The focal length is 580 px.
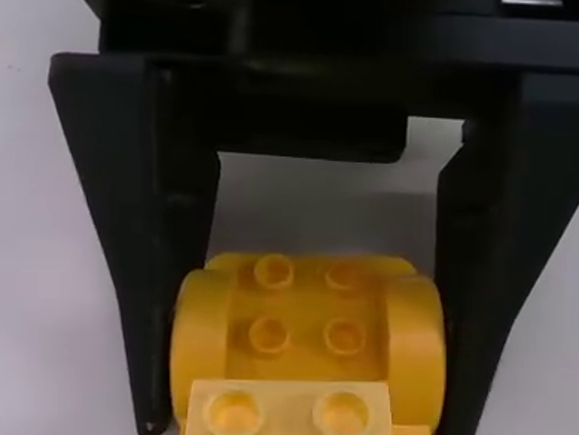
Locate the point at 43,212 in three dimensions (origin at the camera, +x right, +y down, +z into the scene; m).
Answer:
(-0.074, -0.001, 0.176)

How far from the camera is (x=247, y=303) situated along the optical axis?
11.8 cm

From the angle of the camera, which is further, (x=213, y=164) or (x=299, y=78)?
(x=213, y=164)

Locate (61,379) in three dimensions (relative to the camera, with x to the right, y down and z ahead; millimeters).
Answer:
(-58, 41, 144)

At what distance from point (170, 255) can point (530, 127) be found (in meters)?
0.072

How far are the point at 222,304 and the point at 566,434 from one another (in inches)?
3.52

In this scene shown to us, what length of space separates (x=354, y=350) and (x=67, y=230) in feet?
0.336

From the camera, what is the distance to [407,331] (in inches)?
4.26

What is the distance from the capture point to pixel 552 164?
0.099 m

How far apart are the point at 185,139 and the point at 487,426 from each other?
9.7 cm

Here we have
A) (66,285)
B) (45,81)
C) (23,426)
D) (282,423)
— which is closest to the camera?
(282,423)

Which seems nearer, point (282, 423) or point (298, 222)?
point (282, 423)

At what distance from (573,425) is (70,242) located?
0.144m

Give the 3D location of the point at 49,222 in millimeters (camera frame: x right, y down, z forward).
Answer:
(-72, 2, 174)

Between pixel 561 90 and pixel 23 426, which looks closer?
pixel 561 90

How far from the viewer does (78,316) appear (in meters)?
0.155

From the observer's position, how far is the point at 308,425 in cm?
8.7

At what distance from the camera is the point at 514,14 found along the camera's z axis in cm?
11.0

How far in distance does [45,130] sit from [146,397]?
0.369 ft

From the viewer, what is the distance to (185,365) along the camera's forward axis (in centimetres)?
11.1

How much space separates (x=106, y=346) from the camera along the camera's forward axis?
5.88 inches

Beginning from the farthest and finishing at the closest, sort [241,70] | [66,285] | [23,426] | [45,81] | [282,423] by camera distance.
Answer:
[45,81]
[66,285]
[23,426]
[241,70]
[282,423]

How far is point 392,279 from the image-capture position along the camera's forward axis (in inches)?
4.60
